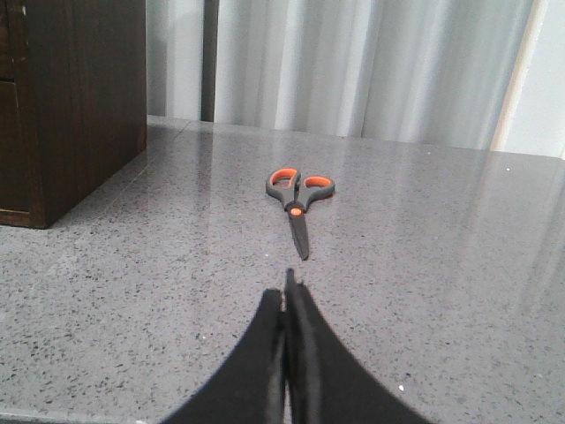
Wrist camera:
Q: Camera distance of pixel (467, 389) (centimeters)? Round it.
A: around 24 centimeters
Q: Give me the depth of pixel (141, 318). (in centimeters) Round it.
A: around 26 centimeters
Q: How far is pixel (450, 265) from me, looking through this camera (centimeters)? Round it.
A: around 37 centimeters
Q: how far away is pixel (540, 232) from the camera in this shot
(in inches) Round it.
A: around 18 inches
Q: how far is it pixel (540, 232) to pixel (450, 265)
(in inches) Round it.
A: around 6 inches
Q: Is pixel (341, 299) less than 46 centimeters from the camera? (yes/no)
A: yes
